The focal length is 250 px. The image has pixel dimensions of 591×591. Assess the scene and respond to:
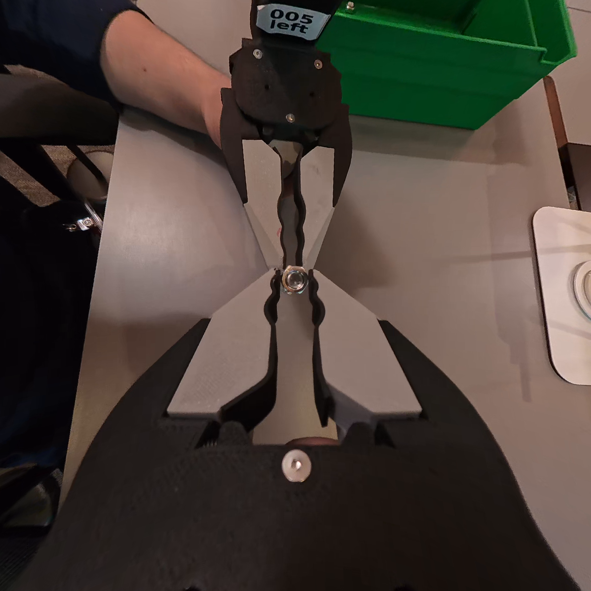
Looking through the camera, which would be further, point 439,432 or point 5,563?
point 5,563

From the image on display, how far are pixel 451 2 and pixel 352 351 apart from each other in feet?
1.806

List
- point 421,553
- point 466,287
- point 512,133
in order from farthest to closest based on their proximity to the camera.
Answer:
point 512,133 > point 466,287 > point 421,553

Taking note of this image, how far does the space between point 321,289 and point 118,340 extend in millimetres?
221

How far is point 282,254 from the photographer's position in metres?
0.173

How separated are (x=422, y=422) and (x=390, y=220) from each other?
0.280 meters

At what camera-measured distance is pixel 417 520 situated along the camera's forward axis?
43 mm

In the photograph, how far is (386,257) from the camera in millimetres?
290

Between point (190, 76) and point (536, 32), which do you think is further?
point (536, 32)

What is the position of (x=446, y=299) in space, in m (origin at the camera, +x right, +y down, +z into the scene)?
(0.177, 0.005, 0.291)

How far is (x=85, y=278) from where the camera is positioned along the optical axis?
1.047ft

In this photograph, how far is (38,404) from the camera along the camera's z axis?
0.290 meters

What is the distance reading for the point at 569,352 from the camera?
0.296m

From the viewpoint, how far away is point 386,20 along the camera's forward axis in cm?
36.0

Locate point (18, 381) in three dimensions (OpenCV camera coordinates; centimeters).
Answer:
(-29.1, 9.0, 26.1)

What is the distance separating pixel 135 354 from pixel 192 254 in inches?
4.33

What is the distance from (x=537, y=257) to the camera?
0.316 meters
